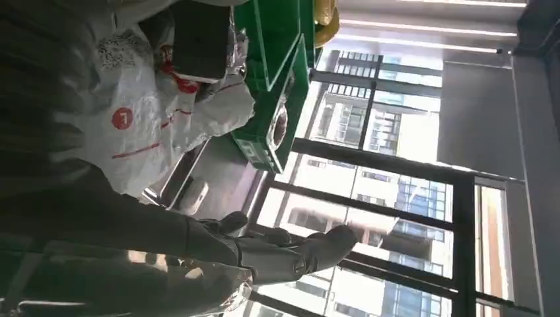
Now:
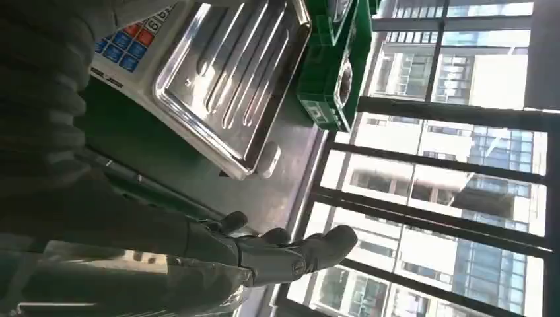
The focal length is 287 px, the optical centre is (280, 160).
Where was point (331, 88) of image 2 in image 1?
[264, 131]
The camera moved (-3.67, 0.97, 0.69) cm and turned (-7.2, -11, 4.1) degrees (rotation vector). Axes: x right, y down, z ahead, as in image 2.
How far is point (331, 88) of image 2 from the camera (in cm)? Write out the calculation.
In image 1: (264, 131)
Lens distortion: small
Without the rotation = (264, 131) rotated by (7.2, 11, -4.1) degrees = (316, 93)
Disparity in x = 316 - 331 = -15 px
Pixels from centre = 316 - 280 = 36 px
Depth = (focal length * move right - pixels from centre * move ahead) / disparity = (287 * (-3.67) - 36 * 0.69) / (-15) = (-1053.29 - 24.84) / (-15) = -1078.13 / (-15) = 71.9 cm
